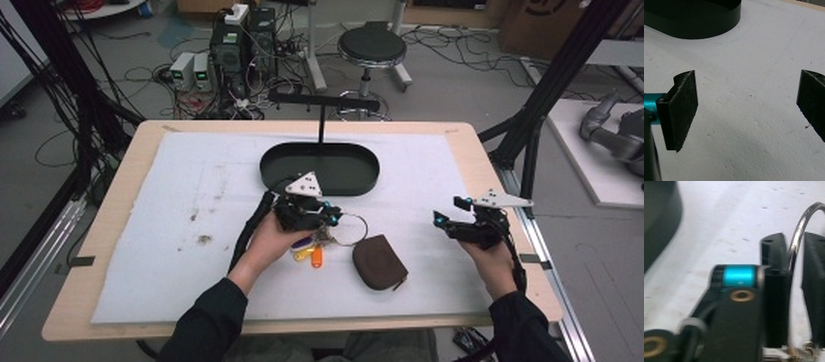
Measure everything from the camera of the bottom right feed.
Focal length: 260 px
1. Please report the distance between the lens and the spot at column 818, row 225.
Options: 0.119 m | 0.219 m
0.219 m
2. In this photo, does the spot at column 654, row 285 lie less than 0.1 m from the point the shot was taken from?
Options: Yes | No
No
